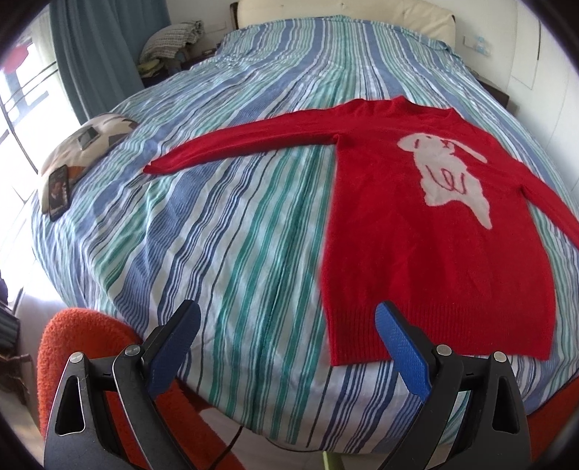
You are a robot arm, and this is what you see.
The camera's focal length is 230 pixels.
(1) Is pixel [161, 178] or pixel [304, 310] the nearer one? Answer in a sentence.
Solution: Of pixel [161, 178] and pixel [304, 310], nearest the camera position is pixel [304, 310].
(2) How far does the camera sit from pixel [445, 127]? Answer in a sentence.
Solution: The camera sees pixel [445, 127] at a depth of 33.7 centimetres.
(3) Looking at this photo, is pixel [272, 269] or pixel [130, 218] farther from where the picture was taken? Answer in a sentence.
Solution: Looking at pixel [272, 269] and pixel [130, 218], the one further back is pixel [130, 218].
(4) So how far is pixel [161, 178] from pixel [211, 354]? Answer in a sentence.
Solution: The straight-line distance between pixel [161, 178] and pixel [211, 354] is 28.4 centimetres.
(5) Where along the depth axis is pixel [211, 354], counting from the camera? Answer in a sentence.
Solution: Looking through the camera, pixel [211, 354] is about 18.5 centimetres away.
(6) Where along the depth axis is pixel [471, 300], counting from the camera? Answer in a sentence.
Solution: Pixel [471, 300] sits 16.0 centimetres from the camera.
